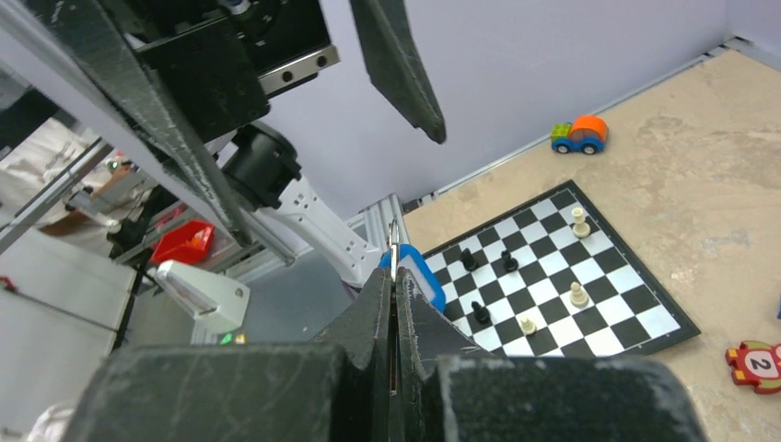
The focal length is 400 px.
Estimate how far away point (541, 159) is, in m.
0.798
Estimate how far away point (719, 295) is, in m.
0.514
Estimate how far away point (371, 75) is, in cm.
19.7
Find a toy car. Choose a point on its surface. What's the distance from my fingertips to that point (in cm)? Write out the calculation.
Where the fingertips would meet: pixel (392, 297), depth ≈ 14.8 cm
Toy car: pixel (578, 135), depth ≈ 74.0 cm
Forward = object depth − fingertip depth = 74.0 − 14.8 = 59.2 cm
Right of the fingertips ≈ 33.9 cm
Down from the fingertips ≈ -19.5 cm
Distance = √(forward² + right² + down²) = √(59.2² + 33.9² + (-19.5)²) = 71.0 cm
